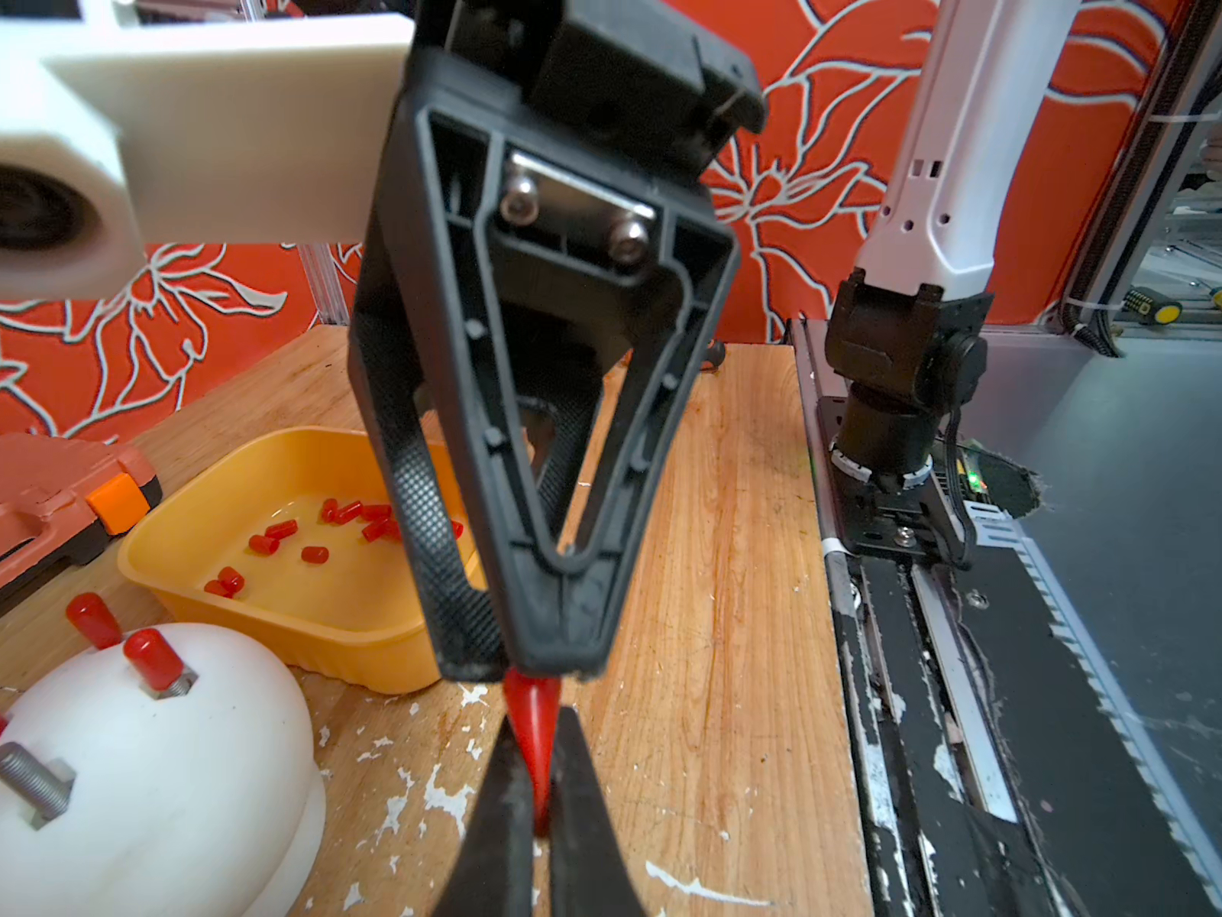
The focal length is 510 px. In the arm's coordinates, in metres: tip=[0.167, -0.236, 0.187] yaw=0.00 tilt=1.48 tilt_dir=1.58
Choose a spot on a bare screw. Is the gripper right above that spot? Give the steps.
Bare screw: pixel (12, 762)
Spot straight below the gripper: (538, 734)
Error right in the picture ≈ -0.159 m
Error up in the picture ≈ 0.026 m (as if seen from straight overhead; perspective puts the point's pixel below the landing spot)
Picture right, in the arm's axes = (cos(yaw), sin(yaw)) = (cos(0.00), sin(0.00)) = (1.000, 0.000)
Picture up, in the arm's axes = (-sin(yaw), cos(yaw)) = (0.000, 1.000)
Move = error right · picture right + error up · picture up = -0.159 · (1.000, 0.000) + 0.026 · (0.000, 1.000) = (-0.159, 0.026) m
Target = tip + move = (0.167, -0.236) + (-0.159, 0.026) = (0.008, -0.210) m
Length of the move = √((-0.159)² + 0.026²) = 0.161 m
Lined up (within 0.02 m)? 0.161 ≥ 0.02, so no
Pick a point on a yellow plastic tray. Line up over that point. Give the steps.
Yellow plastic tray: pixel (369, 651)
Spot straight below the gripper: (538, 734)
Error right in the picture ≈ -0.101 m
Error up in the picture ≈ 0.115 m
Picture right, in the arm's axes = (cos(yaw), sin(yaw)) = (cos(0.00), sin(0.00)) = (1.000, 0.000)
Picture up, in the arm's axes = (-sin(yaw), cos(yaw)) = (0.000, 1.000)
Move = error right · picture right + error up · picture up = -0.101 · (1.000, 0.000) + 0.115 · (0.000, 1.000) = (-0.101, 0.115) m
Target = tip + move = (0.167, -0.236) + (-0.101, 0.115) = (0.066, -0.121) m
Length of the move = √((-0.101)² + 0.115²) = 0.153 m
Already lined up (within 0.02 m)? 0.153 ≥ 0.02, so no
